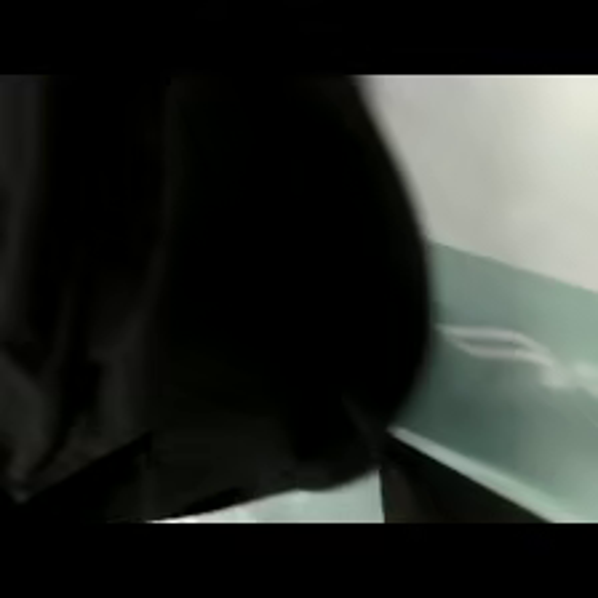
Is pixel (548, 220) in front of pixel (126, 505), as seen from the camera? yes
Say the depth of pixel (548, 204). 11.4 centimetres
Does the camera see pixel (433, 289) at a greater distance than pixel (407, 505)? no
Could you estimate how far pixel (553, 356) is from the camera? 12.8 centimetres
How far is pixel (433, 289) to pixel (126, 505)? 10.0 centimetres
Based on this photo, what's the distance between pixel (407, 505) and pixel (548, 220)? 8.9 centimetres
Need depth of pixel (497, 321) from the camera. 13.3 centimetres
